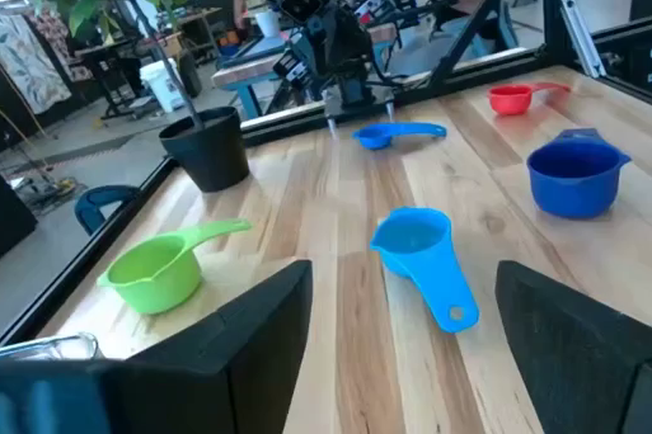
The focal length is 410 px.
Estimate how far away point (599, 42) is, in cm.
70.0
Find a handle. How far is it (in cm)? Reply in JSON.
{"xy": [196, 235], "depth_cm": 40.8}
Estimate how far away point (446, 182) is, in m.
0.474
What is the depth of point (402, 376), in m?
0.272
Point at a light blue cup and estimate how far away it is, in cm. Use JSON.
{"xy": [434, 270], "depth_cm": 30.6}
